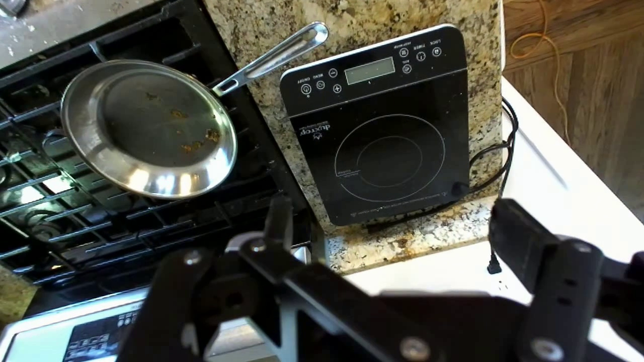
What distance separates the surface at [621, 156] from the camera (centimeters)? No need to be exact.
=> About 206 cm.
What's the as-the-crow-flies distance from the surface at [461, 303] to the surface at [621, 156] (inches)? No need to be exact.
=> About 101 in.
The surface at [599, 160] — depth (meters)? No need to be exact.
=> About 2.07 m.
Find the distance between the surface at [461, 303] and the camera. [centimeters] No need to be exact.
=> About 9 cm.
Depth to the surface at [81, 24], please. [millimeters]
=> About 541 mm.
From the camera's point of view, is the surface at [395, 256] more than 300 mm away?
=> Yes.
